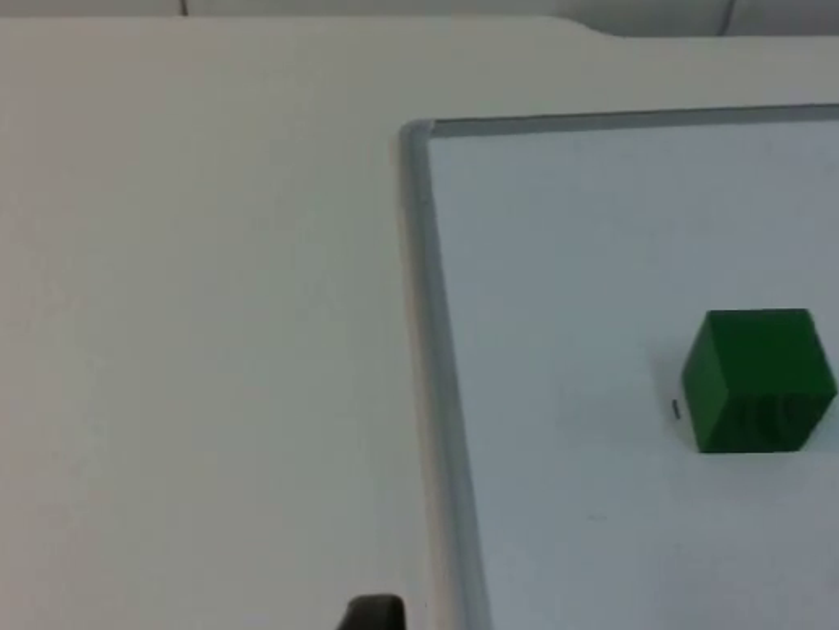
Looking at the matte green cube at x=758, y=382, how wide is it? 0.071 m
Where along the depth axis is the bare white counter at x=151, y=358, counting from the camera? 0.500 m
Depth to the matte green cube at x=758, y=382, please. 0.437 m
